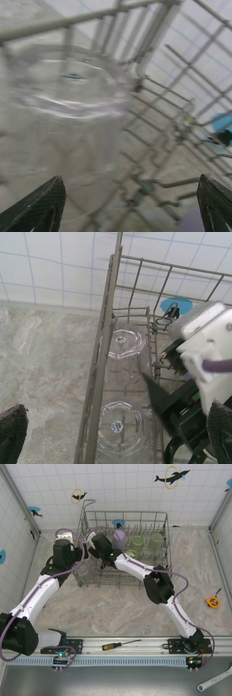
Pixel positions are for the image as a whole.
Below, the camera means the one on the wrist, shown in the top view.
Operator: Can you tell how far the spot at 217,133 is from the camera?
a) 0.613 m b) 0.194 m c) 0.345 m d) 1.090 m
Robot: c
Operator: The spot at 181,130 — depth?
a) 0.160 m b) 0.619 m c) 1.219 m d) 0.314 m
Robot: d
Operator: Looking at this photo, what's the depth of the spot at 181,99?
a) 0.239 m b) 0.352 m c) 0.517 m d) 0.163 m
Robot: b
